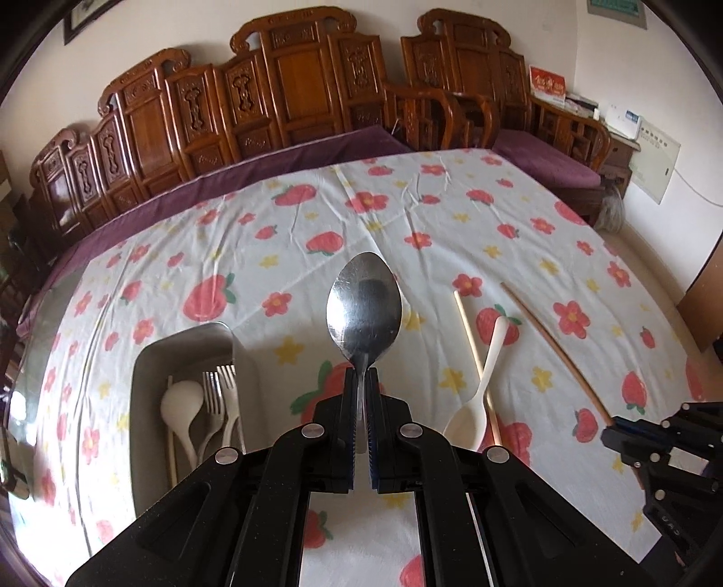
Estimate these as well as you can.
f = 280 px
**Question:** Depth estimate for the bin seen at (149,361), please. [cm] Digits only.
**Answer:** 21.3

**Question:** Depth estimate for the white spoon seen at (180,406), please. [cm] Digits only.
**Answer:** 20.6

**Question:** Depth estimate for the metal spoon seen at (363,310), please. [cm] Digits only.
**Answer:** 10.8

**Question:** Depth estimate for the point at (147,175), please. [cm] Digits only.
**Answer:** 85.3

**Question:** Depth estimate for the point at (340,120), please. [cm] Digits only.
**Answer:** 94.9

